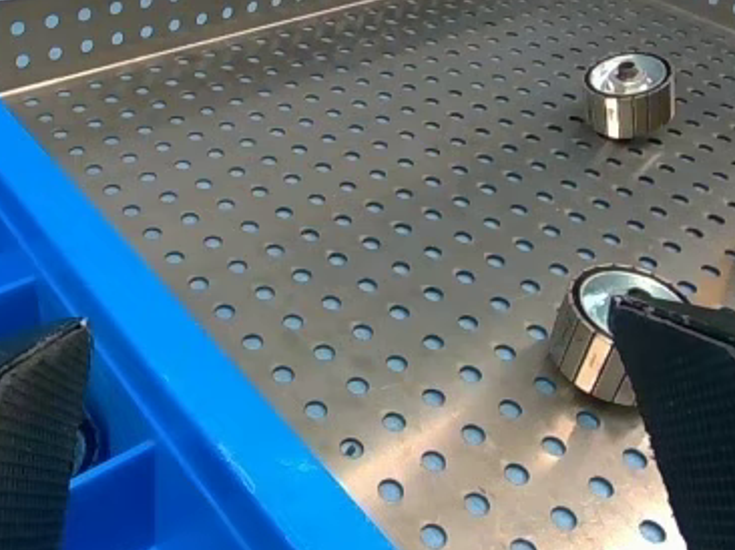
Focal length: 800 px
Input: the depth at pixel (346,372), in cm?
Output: Roughly 23.5 cm
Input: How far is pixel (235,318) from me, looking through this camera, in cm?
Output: Roughly 24.6 cm
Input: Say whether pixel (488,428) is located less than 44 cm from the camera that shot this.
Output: Yes
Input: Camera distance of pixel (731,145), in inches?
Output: Roughly 14.4 in
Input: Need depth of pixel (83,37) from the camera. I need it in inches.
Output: Roughly 13.3 in
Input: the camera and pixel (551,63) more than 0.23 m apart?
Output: Yes
